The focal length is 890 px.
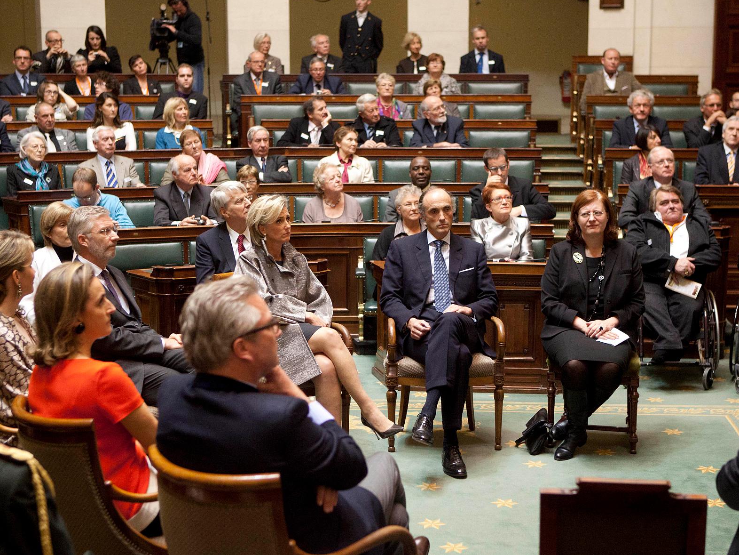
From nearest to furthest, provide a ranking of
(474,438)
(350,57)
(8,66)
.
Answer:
1. (474,438)
2. (350,57)
3. (8,66)

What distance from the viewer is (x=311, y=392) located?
3.94m

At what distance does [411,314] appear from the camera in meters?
4.34

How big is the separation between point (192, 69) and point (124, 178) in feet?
9.69

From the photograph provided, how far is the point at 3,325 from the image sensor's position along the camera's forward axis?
292 centimetres

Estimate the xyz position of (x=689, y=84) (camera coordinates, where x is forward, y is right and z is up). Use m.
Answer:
(10.31, 3.72, 2.24)

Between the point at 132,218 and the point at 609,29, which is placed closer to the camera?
the point at 132,218

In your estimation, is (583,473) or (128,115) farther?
(128,115)

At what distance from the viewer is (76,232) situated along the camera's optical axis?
373 cm

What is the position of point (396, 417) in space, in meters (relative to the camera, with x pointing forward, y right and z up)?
(4.74, 0.14, -0.74)

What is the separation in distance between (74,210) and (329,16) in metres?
11.9

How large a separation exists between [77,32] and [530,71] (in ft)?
24.4

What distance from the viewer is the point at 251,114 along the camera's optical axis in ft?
30.5

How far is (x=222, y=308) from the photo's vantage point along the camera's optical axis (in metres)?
2.02

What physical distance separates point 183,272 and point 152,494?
2786mm

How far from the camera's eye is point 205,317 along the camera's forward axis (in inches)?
80.0

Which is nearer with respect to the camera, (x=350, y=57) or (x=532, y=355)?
(x=532, y=355)

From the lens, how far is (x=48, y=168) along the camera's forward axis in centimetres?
689

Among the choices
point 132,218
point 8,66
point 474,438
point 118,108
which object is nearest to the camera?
point 474,438

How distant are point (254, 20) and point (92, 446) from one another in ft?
32.8

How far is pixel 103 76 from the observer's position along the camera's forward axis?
30.5 feet

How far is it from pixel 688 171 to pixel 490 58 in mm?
3909

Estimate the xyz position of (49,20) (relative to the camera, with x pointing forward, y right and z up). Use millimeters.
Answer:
(11424, -4061, 3254)
